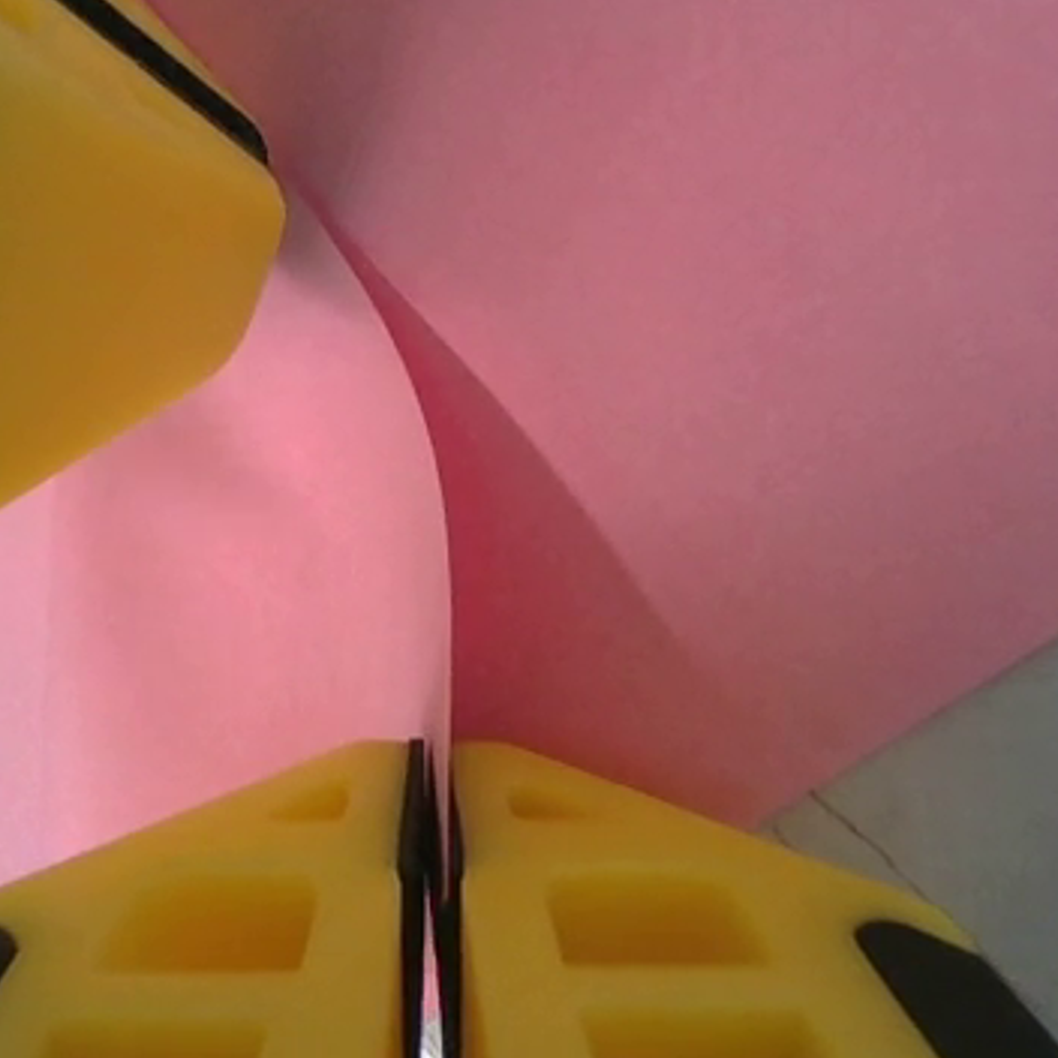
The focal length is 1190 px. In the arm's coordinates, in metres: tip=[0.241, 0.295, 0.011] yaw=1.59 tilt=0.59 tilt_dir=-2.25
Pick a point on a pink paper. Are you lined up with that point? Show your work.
Pink paper: pixel (822, 58)
Spot straight below the gripper: (444, 787)
Error right in the picture ≈ 0.029 m
Error up in the picture ≈ 0.054 m
Picture right, in the arm's axes = (cos(yaw), sin(yaw)) = (cos(1.59), sin(1.59)) = (-0.019, 1.000)
Picture up, in the arm's axes = (-sin(yaw), cos(yaw)) = (-1.000, -0.019)
Move = error right × picture right + error up × picture up = 0.029 × (-0.019, 1.000) + 0.054 × (-1.000, -0.019) = (-0.055, 0.028) m
Goal = tip + move = (0.241, 0.295) + (-0.055, 0.028) = (0.186, 0.323) m
Length of the move = √((-0.055)² + 0.028²) = 0.062 m
Lined up (within 0.02 m)? 0.062 ≥ 0.02, so no
